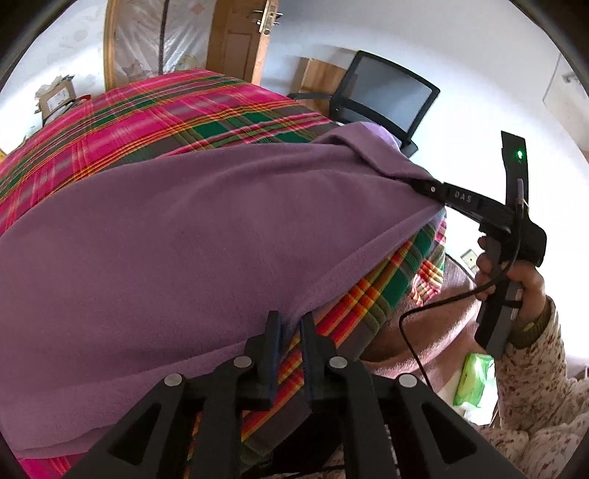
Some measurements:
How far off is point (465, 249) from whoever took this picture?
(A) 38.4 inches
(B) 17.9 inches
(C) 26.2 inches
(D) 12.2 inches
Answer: A
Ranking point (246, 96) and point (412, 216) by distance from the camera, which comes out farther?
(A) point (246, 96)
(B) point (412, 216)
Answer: A
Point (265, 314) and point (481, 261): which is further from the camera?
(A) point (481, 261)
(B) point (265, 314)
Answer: A
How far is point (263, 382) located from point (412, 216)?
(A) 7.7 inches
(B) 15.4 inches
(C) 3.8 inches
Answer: A
